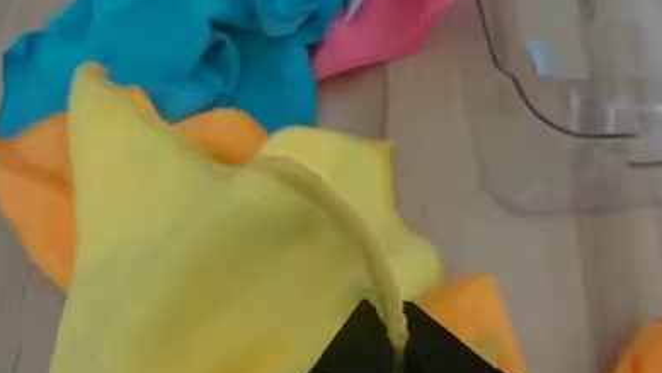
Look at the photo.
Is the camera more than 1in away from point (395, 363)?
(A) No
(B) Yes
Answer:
(B)
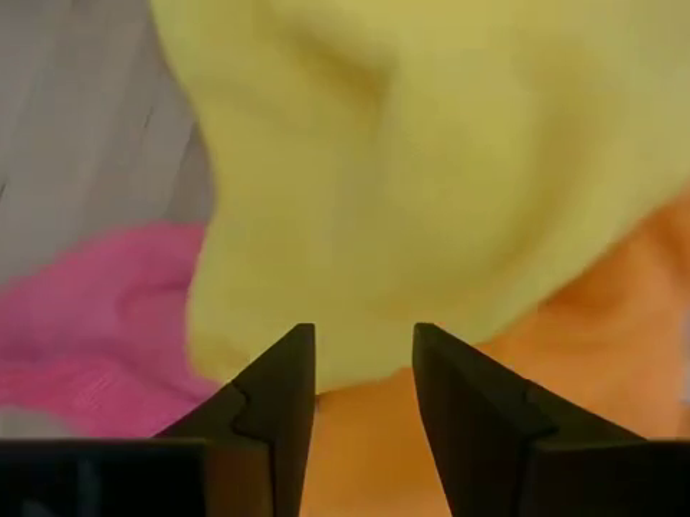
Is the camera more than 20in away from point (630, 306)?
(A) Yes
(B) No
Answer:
(B)
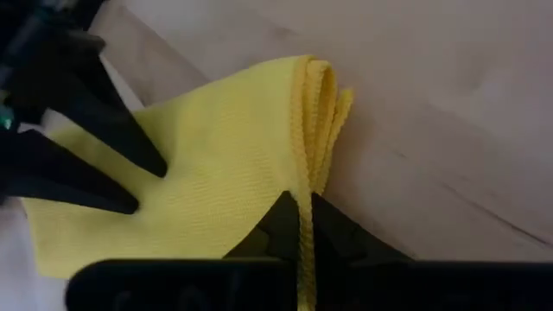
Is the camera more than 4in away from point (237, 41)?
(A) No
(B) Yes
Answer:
(B)
